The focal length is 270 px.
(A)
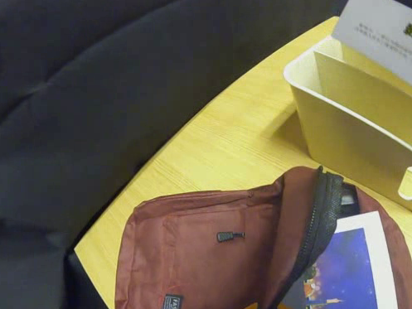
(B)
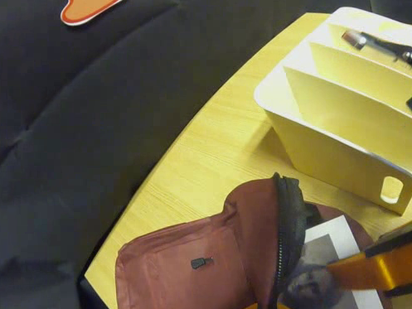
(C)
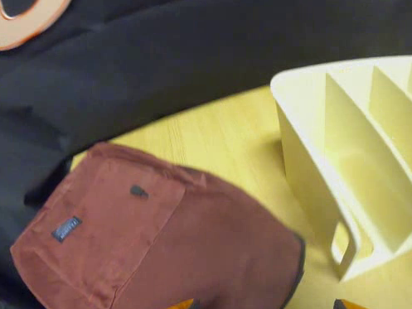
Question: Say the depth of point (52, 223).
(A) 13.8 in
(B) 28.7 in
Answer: A

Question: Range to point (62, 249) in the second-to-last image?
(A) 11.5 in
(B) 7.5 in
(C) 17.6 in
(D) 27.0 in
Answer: C

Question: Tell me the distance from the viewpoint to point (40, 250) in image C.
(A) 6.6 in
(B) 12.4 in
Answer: B

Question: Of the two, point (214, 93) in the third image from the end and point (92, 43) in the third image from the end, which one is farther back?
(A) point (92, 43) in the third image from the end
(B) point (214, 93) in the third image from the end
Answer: B

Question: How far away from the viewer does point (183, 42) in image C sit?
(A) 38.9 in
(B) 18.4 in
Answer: B

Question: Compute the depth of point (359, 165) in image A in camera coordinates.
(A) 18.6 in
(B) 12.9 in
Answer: B

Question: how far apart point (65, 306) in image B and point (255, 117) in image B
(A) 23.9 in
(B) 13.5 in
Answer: A

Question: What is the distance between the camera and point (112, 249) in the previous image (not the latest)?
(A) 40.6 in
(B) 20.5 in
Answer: B

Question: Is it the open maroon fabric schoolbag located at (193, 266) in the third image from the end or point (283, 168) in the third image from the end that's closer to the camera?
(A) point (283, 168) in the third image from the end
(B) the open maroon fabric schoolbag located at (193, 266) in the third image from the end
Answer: B

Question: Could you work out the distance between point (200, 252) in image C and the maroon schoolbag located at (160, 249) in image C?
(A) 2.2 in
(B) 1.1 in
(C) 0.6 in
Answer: A

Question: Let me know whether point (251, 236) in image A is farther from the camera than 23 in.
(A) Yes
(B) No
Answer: B

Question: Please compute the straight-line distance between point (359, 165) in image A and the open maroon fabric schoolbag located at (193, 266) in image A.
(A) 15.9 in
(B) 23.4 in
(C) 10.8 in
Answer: C

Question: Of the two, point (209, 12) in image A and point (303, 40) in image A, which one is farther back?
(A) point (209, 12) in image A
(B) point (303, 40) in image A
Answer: B

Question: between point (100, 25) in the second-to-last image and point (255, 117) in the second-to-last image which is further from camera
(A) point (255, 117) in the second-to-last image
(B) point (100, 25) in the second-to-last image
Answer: A

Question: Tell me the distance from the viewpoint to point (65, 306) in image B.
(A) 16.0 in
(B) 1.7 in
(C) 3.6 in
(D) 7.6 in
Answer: A

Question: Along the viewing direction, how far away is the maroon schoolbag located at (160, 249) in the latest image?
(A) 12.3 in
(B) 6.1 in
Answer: A

